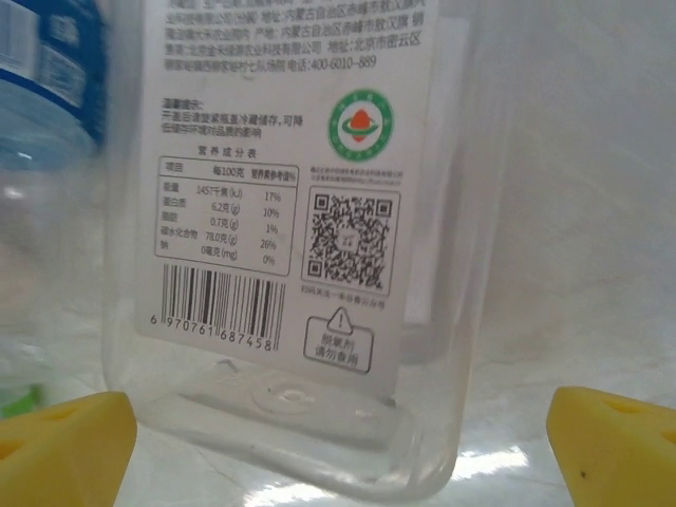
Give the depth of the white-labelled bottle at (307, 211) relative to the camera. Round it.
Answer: Depth: 14 centimeters.
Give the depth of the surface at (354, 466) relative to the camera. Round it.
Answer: Depth: 14 centimeters.
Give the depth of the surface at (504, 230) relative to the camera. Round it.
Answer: Depth: 12 centimeters.
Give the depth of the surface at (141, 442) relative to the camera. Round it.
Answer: Depth: 16 centimeters.
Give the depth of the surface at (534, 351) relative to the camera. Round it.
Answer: Depth: 12 centimeters.
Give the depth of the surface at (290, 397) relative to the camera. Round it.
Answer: Depth: 14 centimeters.
